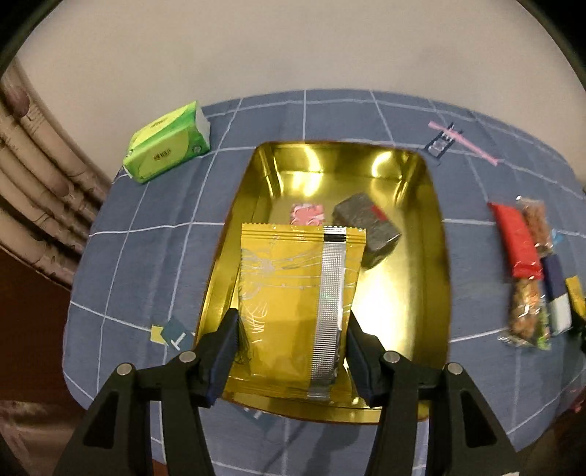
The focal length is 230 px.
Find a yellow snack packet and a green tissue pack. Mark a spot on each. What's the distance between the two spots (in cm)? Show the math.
Yellow snack packet: at (297, 273), depth ≈ 10.1 cm
Green tissue pack: at (178, 136), depth ≈ 25.7 cm
Gap in the image plane ≈ 23.4 cm
Depth gap = 25.7 - 10.1 = 15.6 cm
Total distance = √(gap in the image plane² + depth gap²) = √(23.4² + 15.6²) = 28.1 cm
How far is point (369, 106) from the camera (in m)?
0.302
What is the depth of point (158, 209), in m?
0.269
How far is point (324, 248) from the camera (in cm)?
10.1
